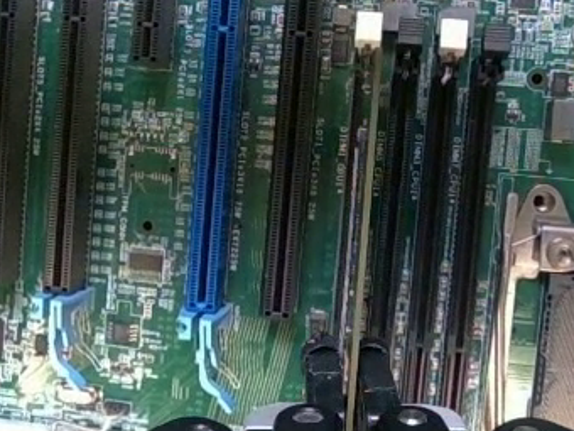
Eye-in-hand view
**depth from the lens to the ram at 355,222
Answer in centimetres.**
18.0cm

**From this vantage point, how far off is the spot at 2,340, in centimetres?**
19.7cm

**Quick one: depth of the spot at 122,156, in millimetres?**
189mm

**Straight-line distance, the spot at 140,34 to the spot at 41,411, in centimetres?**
11.3cm

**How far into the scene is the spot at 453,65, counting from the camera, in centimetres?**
16.5cm

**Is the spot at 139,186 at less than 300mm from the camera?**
yes

